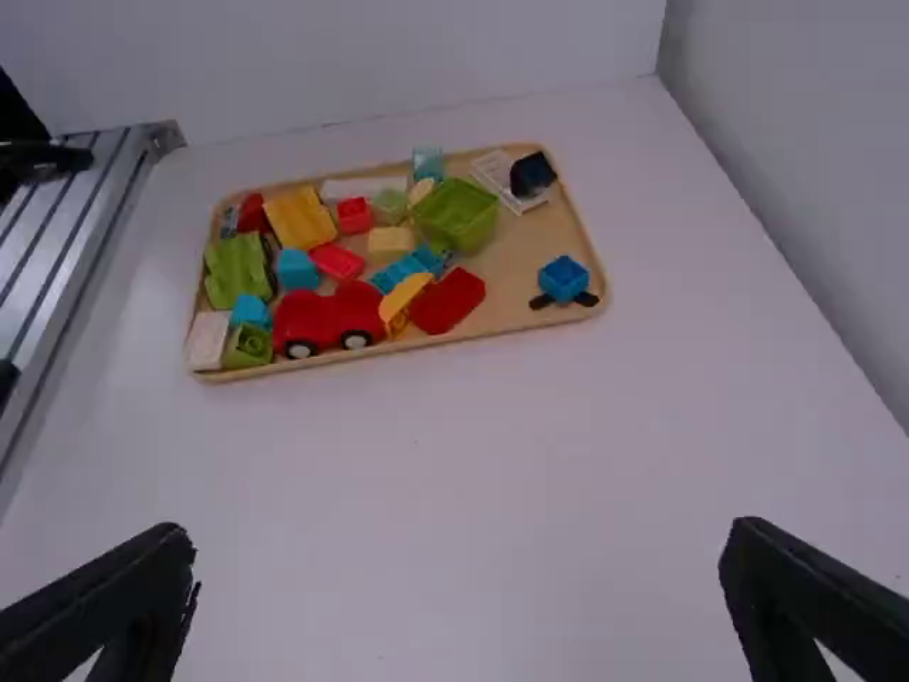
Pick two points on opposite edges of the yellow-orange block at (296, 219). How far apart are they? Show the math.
True size ~ 5.9 cm
Edge pixels: (272, 229), (327, 208)
Size in the image = sqrt((327 - 272)**2 + (229 - 208)**2) = 59 px
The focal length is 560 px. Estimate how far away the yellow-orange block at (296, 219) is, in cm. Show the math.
Distance from the camera = focal length * true size / size in the image = 560 * 5.9 / 59 = 56.0 cm
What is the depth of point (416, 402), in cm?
44.5
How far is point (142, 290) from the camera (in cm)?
56.2
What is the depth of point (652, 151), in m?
0.623
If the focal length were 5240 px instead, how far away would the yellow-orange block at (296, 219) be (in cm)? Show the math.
Distance from the camera = focal length * true size / size in the image = 5240 * 5.9 / 59 = 524.0 cm
